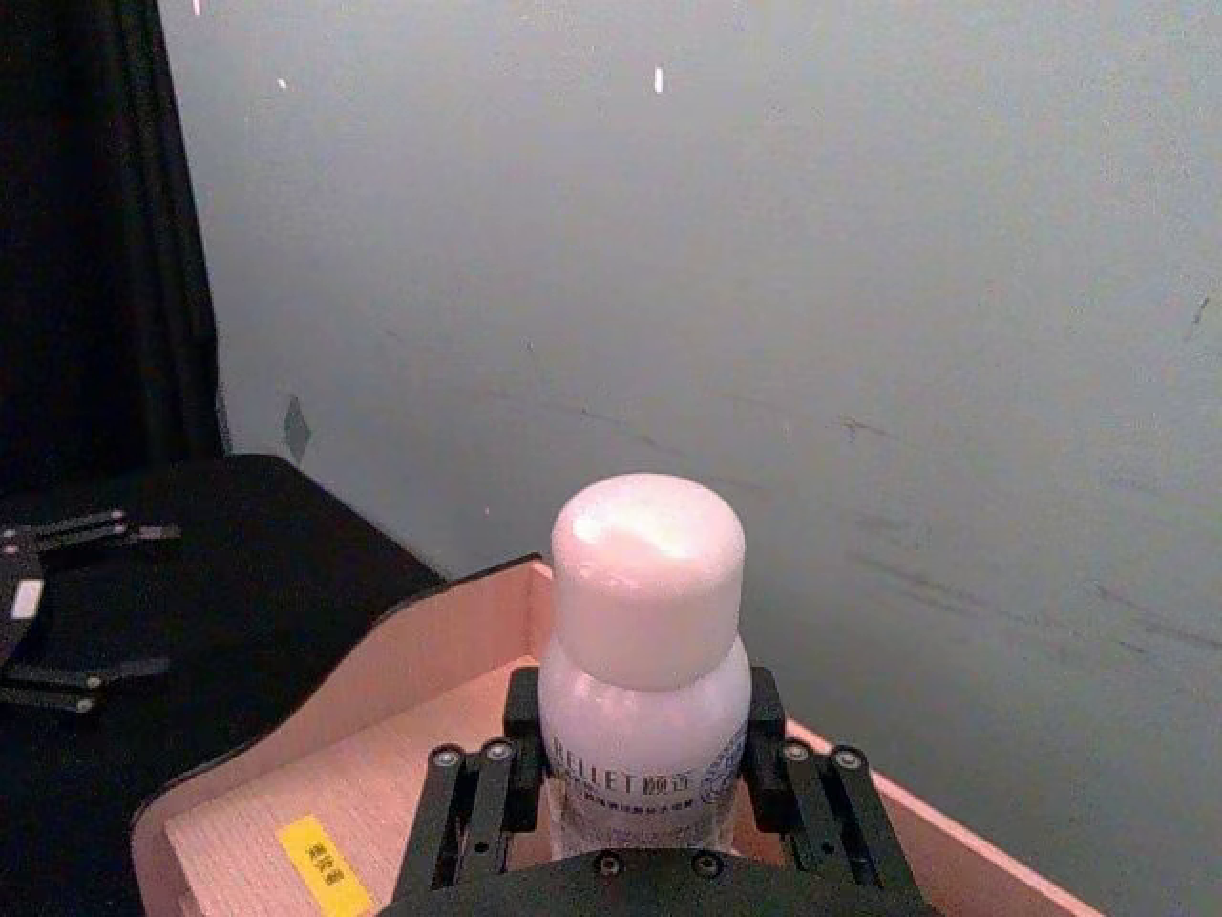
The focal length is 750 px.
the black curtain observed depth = 0.85 m
